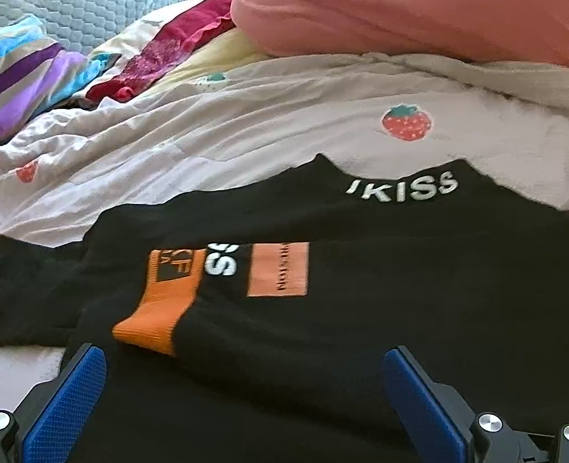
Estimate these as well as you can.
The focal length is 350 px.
Query: Checking: how far is the point at (x=405, y=305) from my camera right now?
A: 20.4 cm
B: 43.1 cm
C: 29.7 cm
D: 62.5 cm
Result: A: 20.4 cm
Query: Tell me the distance from the camera to the point at (x=349, y=109).
A: 39.3 cm
B: 17.9 cm
Result: A: 39.3 cm
Query: Which is nearer to us in this shot, the point at (x=1, y=246) or the point at (x=336, y=351)?
A: the point at (x=1, y=246)
B: the point at (x=336, y=351)
Result: B: the point at (x=336, y=351)
Query: Camera distance of the point at (x=352, y=31)?
A: 43.5 cm
B: 67.0 cm
Result: A: 43.5 cm
Query: The point at (x=10, y=448) — depth?
A: 1.5 cm
B: 8.9 cm
C: 4.9 cm
D: 2.7 cm
Result: C: 4.9 cm
Query: distance from the point at (x=405, y=305) to the point at (x=358, y=135)?
A: 21.1 cm
B: 14.4 cm
Result: A: 21.1 cm
